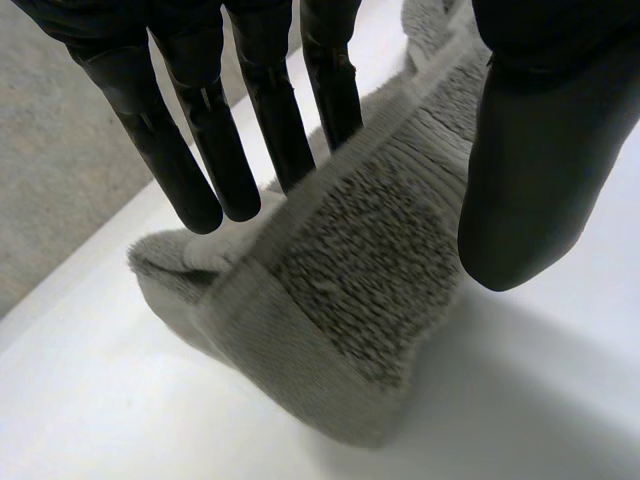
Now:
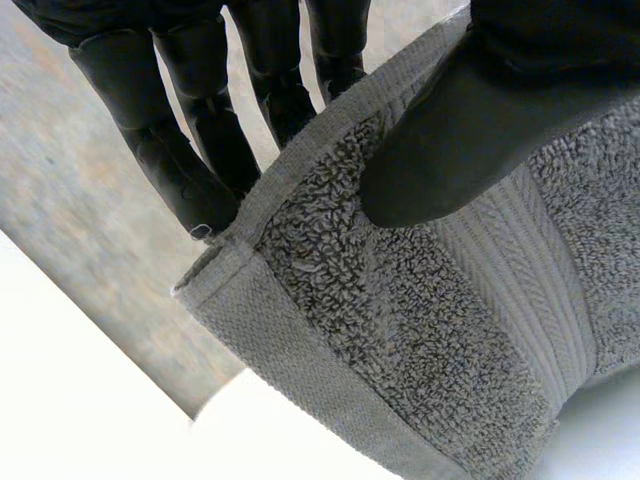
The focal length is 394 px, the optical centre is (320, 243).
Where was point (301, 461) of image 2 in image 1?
[79, 351]
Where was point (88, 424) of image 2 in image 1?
out of view
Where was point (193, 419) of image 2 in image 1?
out of view
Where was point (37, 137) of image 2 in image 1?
out of view
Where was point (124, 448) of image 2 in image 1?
out of view
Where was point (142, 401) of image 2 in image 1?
out of view
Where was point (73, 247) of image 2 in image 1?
out of view
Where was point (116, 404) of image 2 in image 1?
out of view
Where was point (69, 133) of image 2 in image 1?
out of view
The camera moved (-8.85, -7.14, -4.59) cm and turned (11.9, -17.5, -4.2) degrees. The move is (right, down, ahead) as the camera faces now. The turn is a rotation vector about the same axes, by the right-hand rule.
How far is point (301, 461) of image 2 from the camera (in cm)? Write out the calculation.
Match in image 1: (79, 351)
Lens distortion: small
With the camera's turn undone = (79, 351) rotated by (-11.9, 17.5, 4.2) degrees = (202, 412)
Shift in x = 202 - 301 = -99 px
Pixels from centre = 202 - 320 = -118 px
Depth = (focal length * move right - pixels from centre * move ahead) / shift = (394 * (-8.85) - (-118) * (-4.59)) / (-99) = (-3486.9 - 541.62) / (-99) = -4028.52 / (-99) = 40.7 cm
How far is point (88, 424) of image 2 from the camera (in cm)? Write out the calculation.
Match in image 1: out of view, so can't triangulate
Estimated depth: about 49.4 cm
